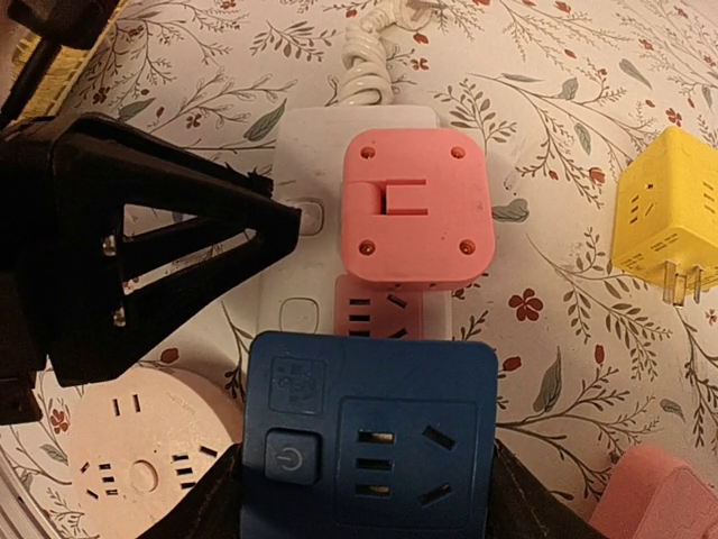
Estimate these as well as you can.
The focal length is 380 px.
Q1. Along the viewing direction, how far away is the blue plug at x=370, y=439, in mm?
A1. Approximately 79 millimetres.

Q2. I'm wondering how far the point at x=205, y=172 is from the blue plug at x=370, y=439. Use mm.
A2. Approximately 102 millimetres.

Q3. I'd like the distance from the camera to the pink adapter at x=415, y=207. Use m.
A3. Approximately 0.139 metres.

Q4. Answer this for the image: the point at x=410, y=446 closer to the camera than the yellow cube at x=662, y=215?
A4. Yes.

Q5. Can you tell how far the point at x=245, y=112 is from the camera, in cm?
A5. Approximately 21.4 centimetres.

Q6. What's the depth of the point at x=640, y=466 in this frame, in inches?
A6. Approximately 4.6 inches.

